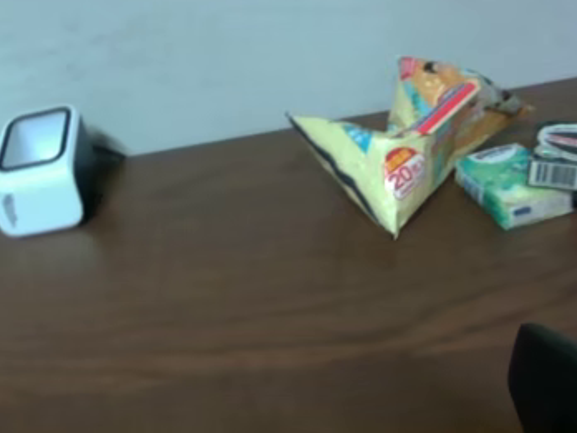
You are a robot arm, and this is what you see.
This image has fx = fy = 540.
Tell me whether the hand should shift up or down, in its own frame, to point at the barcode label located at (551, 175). down
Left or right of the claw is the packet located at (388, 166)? right
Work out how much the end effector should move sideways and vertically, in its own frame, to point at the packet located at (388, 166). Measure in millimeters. right: 124, down: 79
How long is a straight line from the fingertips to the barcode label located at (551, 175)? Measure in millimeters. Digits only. 361
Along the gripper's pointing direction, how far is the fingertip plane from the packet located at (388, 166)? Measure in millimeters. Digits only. 304
